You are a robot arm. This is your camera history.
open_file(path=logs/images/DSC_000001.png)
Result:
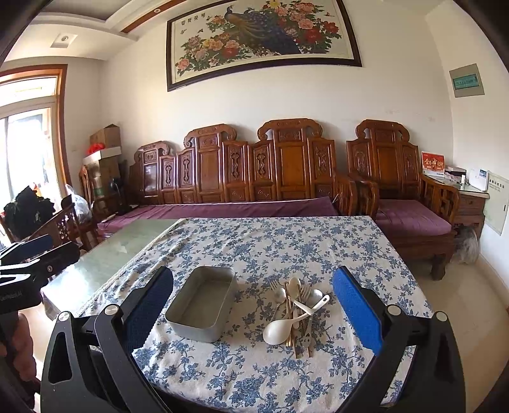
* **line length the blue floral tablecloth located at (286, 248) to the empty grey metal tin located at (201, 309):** 0.361 meters
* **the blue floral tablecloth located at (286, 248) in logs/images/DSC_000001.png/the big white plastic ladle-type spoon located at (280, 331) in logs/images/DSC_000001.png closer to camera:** the big white plastic ladle-type spoon
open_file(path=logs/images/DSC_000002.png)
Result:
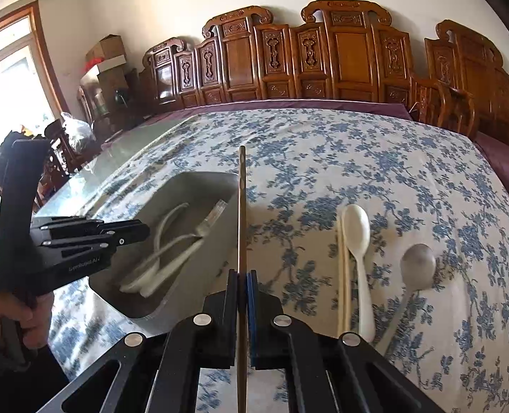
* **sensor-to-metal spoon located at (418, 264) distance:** 0.174 meters
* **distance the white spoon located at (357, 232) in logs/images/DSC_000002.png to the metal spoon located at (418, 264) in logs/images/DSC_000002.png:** 0.082 meters
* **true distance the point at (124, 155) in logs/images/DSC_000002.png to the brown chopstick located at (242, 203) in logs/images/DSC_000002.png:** 0.680 meters
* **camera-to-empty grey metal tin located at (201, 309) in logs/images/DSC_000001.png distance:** 0.435 meters
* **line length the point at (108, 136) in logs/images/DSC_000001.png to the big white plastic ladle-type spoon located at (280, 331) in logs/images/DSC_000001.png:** 2.462 meters
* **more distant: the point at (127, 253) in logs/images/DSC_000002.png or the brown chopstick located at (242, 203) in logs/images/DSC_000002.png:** the point at (127, 253) in logs/images/DSC_000002.png
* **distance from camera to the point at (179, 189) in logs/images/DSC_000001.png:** 1.764 meters
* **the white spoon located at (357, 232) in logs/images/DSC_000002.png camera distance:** 0.233 meters
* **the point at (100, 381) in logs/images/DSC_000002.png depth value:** 0.039 meters
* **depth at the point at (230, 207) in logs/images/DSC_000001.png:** 1.520 meters
